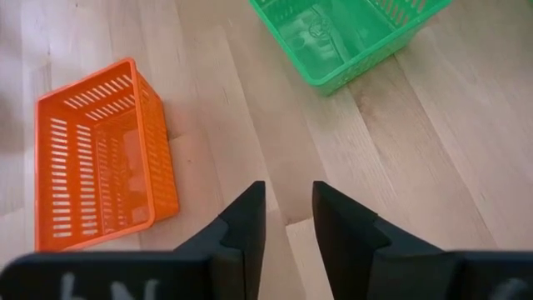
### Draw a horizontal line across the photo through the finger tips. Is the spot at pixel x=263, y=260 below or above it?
Below

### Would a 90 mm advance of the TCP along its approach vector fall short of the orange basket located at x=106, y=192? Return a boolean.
True

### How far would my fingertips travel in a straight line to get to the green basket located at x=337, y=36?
20.2 cm

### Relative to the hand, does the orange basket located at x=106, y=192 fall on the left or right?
Left

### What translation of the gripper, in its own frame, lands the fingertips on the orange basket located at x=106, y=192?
17.7 cm left / 8.2 cm down / 14.7 cm forward

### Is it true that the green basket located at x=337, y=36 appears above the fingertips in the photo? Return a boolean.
True

